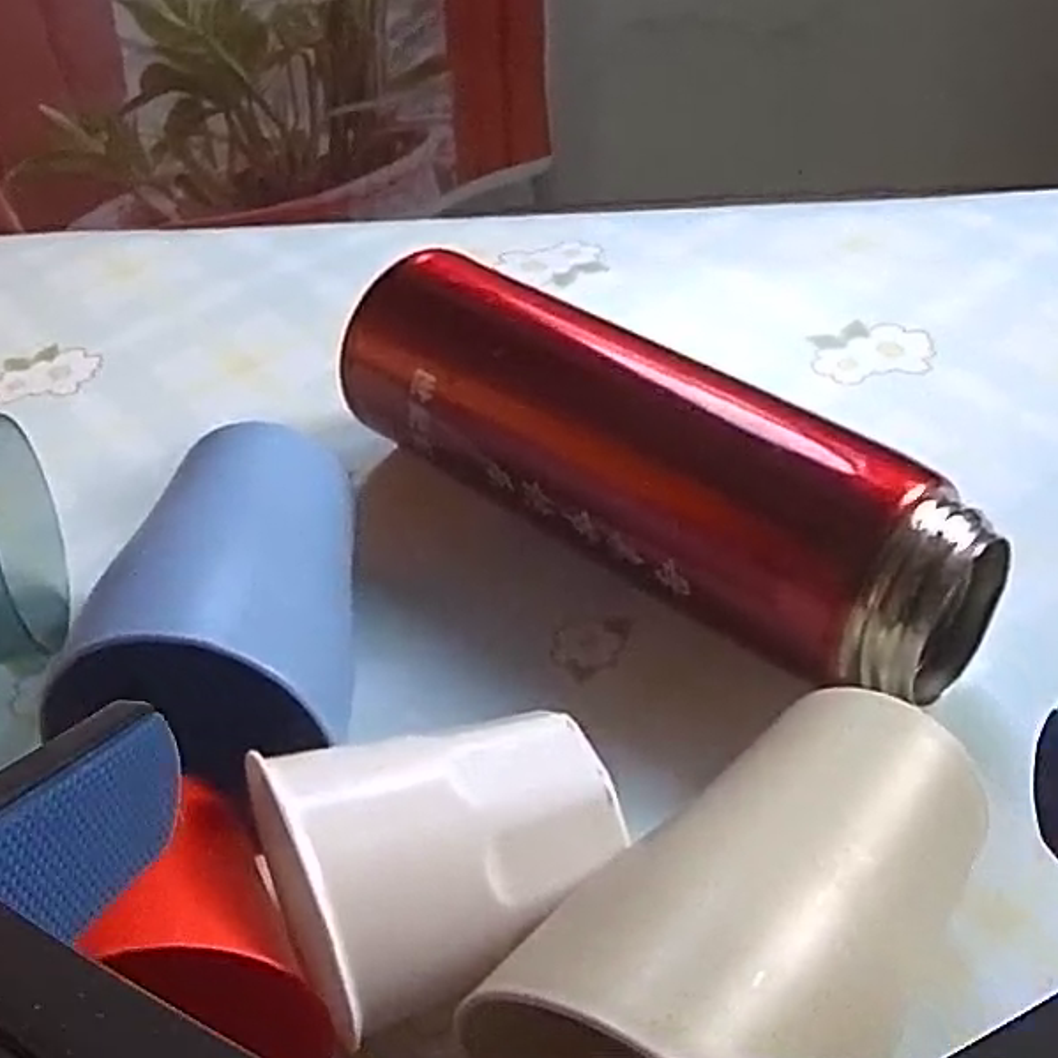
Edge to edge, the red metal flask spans 54 mm.
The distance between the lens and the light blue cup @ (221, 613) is 255 mm.
